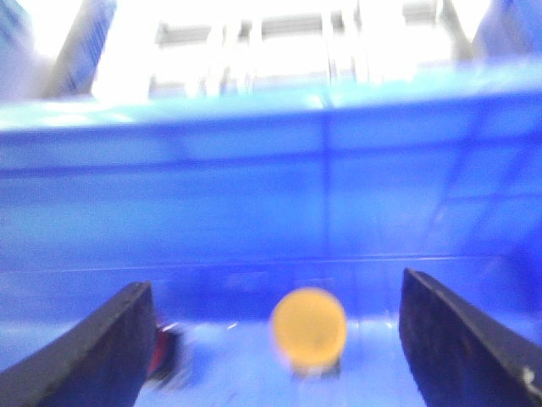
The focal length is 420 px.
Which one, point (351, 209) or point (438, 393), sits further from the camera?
point (351, 209)

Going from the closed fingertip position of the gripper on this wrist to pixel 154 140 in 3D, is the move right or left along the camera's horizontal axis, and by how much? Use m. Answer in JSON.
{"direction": "left", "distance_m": 0.056}

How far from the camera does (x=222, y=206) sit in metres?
0.25

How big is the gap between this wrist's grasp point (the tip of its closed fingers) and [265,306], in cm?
19.1

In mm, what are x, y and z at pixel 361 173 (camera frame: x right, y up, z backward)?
(48, 11, -218)

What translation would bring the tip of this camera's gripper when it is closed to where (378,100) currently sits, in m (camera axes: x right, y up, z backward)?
(0.044, 0.072, -0.061)

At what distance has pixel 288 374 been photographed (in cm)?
27.8

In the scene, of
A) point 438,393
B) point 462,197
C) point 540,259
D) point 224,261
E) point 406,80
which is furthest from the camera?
point 224,261

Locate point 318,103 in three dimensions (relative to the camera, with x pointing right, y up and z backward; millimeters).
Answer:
(22, 39, -180)

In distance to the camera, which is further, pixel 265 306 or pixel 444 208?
pixel 265 306

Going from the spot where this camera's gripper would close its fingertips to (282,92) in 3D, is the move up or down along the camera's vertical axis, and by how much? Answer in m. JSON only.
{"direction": "up", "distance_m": 0.077}

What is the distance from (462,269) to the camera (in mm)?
298

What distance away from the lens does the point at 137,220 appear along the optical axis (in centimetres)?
26.0

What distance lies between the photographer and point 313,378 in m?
0.27

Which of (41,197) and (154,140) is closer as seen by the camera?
(154,140)

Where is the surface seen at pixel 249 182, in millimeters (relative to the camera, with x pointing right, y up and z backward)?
(-10, 6, -225)

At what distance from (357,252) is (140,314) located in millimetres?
216

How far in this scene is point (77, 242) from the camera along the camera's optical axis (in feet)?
0.95

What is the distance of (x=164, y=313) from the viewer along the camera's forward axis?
30.7 cm

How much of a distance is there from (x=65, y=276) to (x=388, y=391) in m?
0.25

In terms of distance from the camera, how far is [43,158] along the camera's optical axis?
0.21 metres

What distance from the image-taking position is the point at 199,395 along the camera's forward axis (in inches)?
10.92

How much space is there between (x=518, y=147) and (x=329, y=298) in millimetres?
118

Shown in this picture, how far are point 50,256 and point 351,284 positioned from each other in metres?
0.22

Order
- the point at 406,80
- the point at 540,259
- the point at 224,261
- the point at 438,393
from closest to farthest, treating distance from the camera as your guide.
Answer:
the point at 438,393 → the point at 406,80 → the point at 540,259 → the point at 224,261

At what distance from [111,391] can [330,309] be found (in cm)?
14.3

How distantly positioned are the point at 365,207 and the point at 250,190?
7.0 cm
